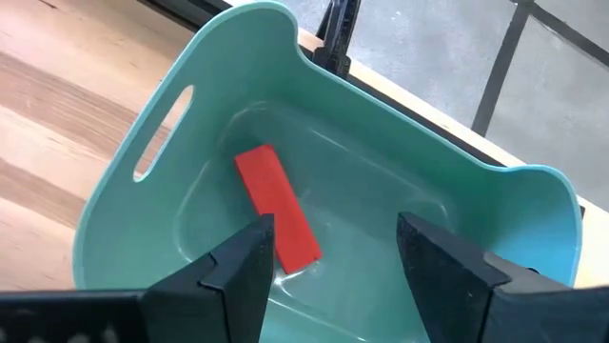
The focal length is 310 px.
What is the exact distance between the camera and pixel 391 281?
0.700 feet

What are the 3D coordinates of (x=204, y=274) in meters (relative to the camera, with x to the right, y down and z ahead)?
(-0.022, 0.021, 0.064)

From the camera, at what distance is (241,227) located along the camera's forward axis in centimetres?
19.7

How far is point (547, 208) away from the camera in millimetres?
166

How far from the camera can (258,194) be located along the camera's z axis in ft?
0.616

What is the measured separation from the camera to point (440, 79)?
131.9cm

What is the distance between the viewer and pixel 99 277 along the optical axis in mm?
114

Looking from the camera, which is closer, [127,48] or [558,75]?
[127,48]

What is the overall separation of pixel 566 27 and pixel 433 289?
2100 mm

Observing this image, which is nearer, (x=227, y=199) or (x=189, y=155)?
(x=189, y=155)

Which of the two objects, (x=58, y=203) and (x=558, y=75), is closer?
(x=58, y=203)

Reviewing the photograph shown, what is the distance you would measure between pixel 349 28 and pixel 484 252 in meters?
0.155

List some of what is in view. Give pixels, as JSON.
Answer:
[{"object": "red bar", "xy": [276, 208]}]

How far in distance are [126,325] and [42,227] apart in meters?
0.194

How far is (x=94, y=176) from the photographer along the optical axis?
18.7cm

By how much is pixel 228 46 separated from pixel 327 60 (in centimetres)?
6.7

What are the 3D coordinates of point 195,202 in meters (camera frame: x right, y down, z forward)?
(-0.071, 0.018, 0.190)

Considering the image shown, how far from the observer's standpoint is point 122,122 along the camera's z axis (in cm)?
19.5
